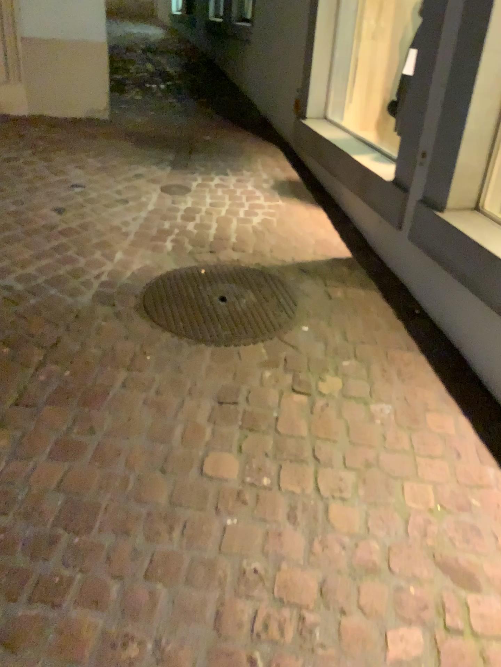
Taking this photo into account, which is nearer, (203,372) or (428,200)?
(203,372)

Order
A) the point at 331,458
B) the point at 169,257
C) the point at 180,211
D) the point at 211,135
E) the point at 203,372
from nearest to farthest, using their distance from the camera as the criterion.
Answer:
the point at 331,458, the point at 203,372, the point at 169,257, the point at 180,211, the point at 211,135

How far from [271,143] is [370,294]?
8.17 ft

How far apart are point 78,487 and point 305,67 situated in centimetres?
337

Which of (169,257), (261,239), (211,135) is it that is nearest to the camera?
(169,257)

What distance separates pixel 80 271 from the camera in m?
2.55

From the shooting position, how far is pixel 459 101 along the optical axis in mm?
2145

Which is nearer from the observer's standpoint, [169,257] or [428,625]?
[428,625]

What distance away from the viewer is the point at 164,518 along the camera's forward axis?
1.46m

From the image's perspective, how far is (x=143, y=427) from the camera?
5.71ft

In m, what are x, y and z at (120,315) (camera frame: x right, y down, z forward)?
(-0.53, -0.04, 2.28)

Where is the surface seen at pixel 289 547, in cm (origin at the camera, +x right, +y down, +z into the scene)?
(10, 55, 140)

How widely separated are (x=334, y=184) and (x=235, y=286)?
1212 mm

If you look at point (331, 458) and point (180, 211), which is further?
point (180, 211)

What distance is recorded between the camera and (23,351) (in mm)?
2021

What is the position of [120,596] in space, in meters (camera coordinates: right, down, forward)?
(-0.29, 0.61, 1.27)

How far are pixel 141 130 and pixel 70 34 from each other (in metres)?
0.84

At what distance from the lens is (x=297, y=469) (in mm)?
1625

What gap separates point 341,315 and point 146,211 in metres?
1.40

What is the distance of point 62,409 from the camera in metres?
1.79

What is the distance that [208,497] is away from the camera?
152 centimetres

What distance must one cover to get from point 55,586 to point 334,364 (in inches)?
46.2

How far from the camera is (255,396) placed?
1.89 meters
